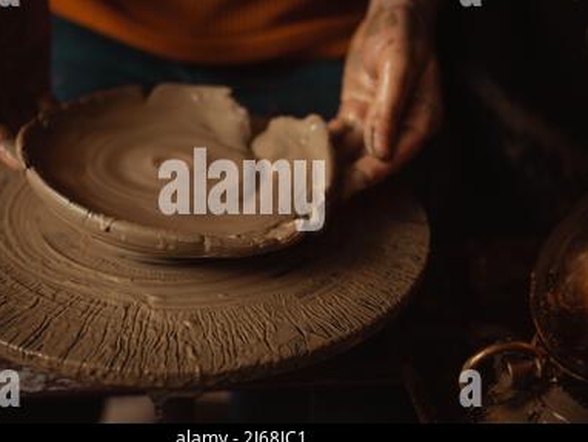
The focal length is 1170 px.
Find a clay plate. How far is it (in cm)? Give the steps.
Pixel: (130, 156)
Edges: (22, 159), (330, 174)
Size in the image = √((330 − 22)² + (174 − 159)²) = 308 px
Real size ≈ 19.7 cm
Distance from the camera = focal length × real size / size in the image = 1170 × 19.7 / 308 = 74.8 cm
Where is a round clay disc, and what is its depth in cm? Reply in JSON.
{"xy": [151, 301], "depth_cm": 67.2}
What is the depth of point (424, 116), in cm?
78.9
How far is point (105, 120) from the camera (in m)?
0.788
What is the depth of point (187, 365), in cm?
63.5
